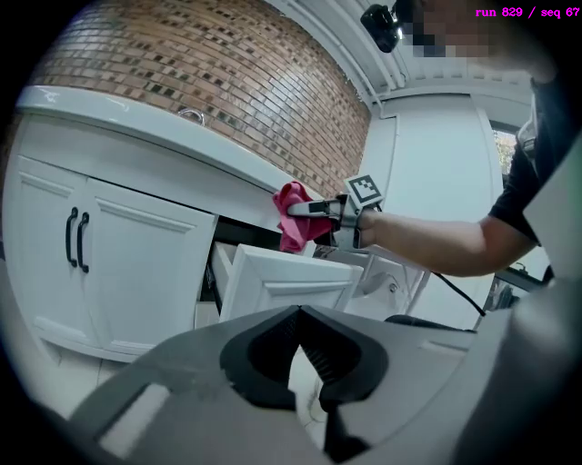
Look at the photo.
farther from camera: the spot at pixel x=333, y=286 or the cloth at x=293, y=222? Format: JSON {"estimate": "cloth at x=293, y=222"}
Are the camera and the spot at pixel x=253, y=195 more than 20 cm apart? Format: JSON {"estimate": true}
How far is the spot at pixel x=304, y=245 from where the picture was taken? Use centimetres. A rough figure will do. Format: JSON {"estimate_cm": 28}
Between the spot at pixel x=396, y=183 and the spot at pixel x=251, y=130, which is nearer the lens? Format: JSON {"estimate": "spot at pixel x=251, y=130"}
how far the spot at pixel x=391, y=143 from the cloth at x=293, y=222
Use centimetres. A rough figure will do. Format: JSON {"estimate_cm": 163}
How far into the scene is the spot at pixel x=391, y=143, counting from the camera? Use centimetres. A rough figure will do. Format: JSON {"estimate_cm": 111}
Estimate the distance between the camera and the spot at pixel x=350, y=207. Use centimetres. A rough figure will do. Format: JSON {"estimate_cm": 24}
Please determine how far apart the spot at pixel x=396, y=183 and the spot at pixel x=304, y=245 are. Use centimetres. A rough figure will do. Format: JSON {"estimate_cm": 128}
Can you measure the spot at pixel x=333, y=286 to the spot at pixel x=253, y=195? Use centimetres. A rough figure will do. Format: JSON {"estimate_cm": 26}
